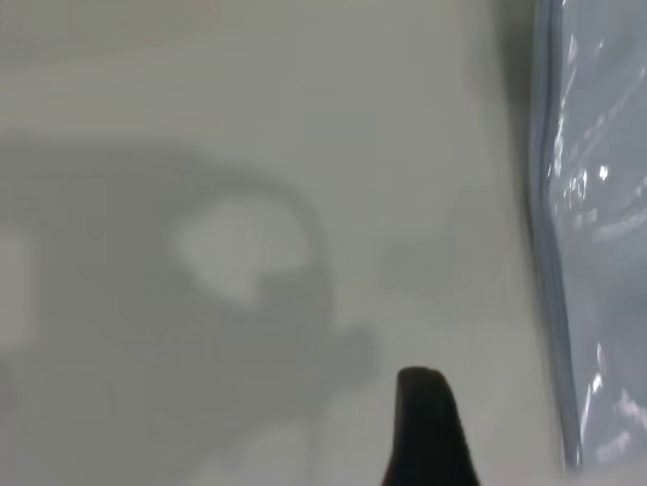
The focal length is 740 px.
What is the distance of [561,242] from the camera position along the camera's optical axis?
1.061ft

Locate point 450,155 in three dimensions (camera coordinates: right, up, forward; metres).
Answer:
(0.054, 0.037, 0.315)

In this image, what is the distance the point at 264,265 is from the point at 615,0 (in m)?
0.186

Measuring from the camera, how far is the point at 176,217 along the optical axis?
28.5cm

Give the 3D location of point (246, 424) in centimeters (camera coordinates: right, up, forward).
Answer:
(-3.0, -7.2, 29.1)

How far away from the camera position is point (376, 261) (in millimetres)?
306

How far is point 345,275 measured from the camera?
0.303m

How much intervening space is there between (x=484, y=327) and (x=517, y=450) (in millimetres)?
56

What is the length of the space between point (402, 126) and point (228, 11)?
84 millimetres

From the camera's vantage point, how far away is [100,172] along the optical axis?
277mm

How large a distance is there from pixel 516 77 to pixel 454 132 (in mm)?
37

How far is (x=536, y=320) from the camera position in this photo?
1.069 feet

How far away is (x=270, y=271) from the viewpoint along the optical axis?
294mm

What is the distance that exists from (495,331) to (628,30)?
0.462ft

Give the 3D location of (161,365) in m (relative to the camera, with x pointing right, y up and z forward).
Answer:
(-0.062, -0.047, 0.283)

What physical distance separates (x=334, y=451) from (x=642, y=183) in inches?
7.03

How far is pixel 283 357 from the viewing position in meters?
0.295

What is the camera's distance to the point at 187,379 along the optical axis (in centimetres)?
28.5
